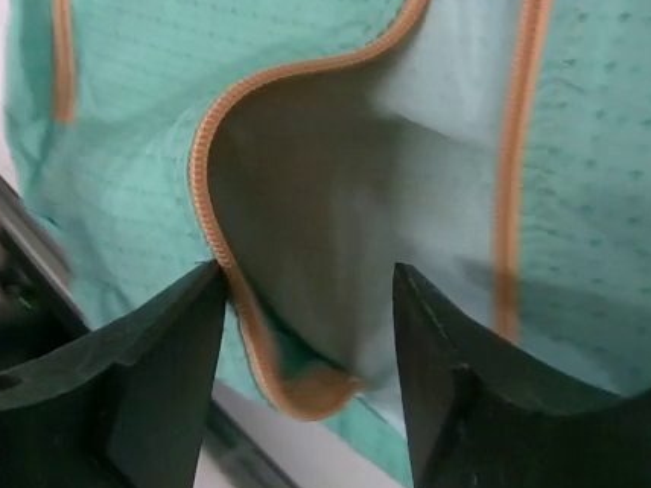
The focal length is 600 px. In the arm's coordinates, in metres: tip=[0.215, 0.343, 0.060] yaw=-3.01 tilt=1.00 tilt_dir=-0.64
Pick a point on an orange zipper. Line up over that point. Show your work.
Orange zipper: at (504, 289)
Where the gripper would land: (405, 246)
Offset right in the picture ~ 0.033 m
Offset up in the picture ~ -0.003 m
Picture right, in the arm's axes = (cos(yaw), sin(yaw)) = (cos(-3.01), sin(-3.01)) = (-0.991, -0.131)
Picture up, in the arm's axes = (-sin(yaw), cos(yaw)) = (0.131, -0.991)
Move = offset right * picture right + offset up * picture up = 0.033 * (-0.991, -0.131) + (-0.003) * (0.131, -0.991) = (-0.033, -0.001) m
New position = tip + move = (0.215, 0.343) + (-0.033, -0.001) = (0.182, 0.342) m
Distance to move = sqrt((-0.033)**2 + (-0.001)**2) = 0.033 m
Lined up already (within 0.02 m)? 0.033 >= 0.02, so no
